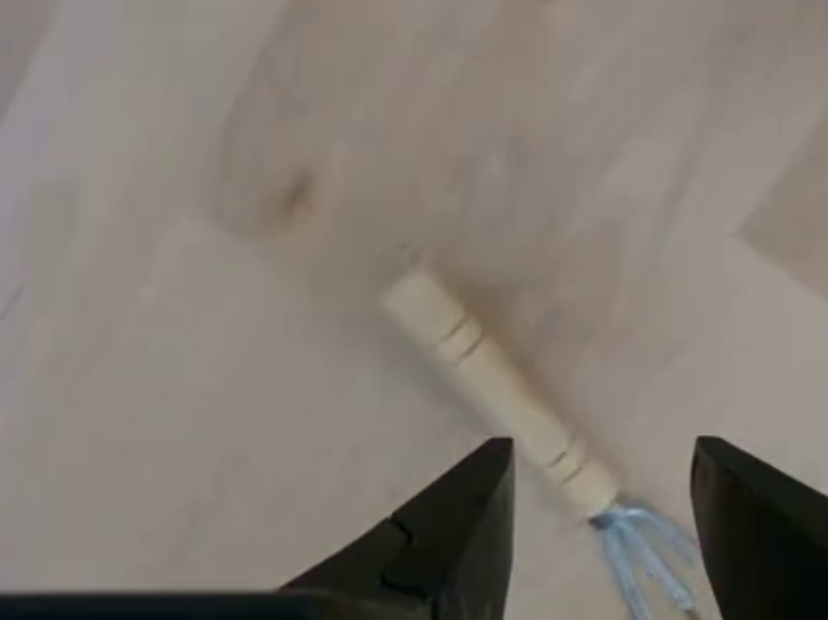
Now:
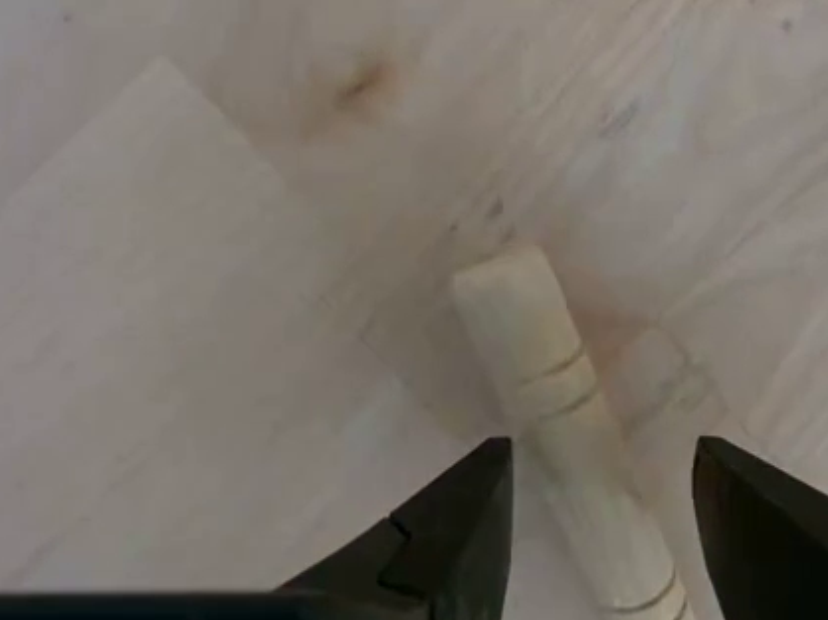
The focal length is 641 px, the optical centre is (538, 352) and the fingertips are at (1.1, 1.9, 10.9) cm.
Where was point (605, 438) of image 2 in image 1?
[503, 371]
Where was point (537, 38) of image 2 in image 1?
[407, 119]
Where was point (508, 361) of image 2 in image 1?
[422, 336]
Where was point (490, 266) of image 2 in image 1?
[402, 283]
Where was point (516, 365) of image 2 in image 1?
[427, 337]
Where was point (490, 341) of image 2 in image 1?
[415, 327]
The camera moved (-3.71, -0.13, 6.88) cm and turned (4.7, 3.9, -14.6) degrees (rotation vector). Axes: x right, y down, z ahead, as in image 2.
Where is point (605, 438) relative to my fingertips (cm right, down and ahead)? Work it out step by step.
Same point in image 1: (503, 371)
Lens distortion: small
Corrected for the turn = (503, 371) rotated by (-4.7, -3.9, 14.6) degrees = (449, 408)
Shift in x = 449 − 605 = -156 px
Pixels from centre = 449 − 538 = -89 px
Depth = (focal length × move right − pixels from centre × move ahead) ÷ shift = (641 × (-3.71) − (-89) × 6.88) ÷ (-156) = (-2378.11 − (-612.32)) ÷ (-156) = -1765.79 ÷ (-156) = 11.3 cm
Right of the camera = (x − centre x) × depth ÷ focal length = (605 − 538) × 11.3 ÷ 641 = 1.2 cm
Down from the camera = (y − centre y) × depth ÷ focal length = (438 − 352) × 11.3 ÷ 641 = 1.5 cm
Offset = (right, down, depth) − fingertips = (1.2, 1.5, 11.3) − (1.1, 1.9, 10.9) = (0.1, -0.4, 0.4) cm
Would closing now pinch that exact spot? yes
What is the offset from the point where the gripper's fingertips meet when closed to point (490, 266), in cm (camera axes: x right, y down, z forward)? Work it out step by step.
Same point in image 1: (402, 283)
Lens distortion: small
Corrected for the turn = (402, 283) rotated by (-4.7, -3.9, 14.6) degrees = (373, 297)
Shift in x = 373 − 490 = -117 px
Pixels from centre = 373 − 538 = -165 px
Depth = (focal length × move right − pixels from centre × move ahead) ÷ shift = (641 × (-3.71) − (-165) × 6.88) ÷ (-117) = (-2378.11 − (-1135.2)) ÷ (-117) = -1242.91 ÷ (-117) = 10.6 cm
Right of the camera = (x − centre x) × depth ÷ focal length = (490 − 538) × 10.6 ÷ 641 = -0.8 cm
Down from the camera = (y − centre y) × depth ÷ focal length = (266 − 352) × 10.6 ÷ 641 = -1.4 cm
Offset = (right, down, depth) − fingertips = (-0.8, -1.4, 10.6) − (1.1, 1.9, 10.9) = (-1.9, -3.3, -0.3) cm
Would closing now pinch that exact spot? no
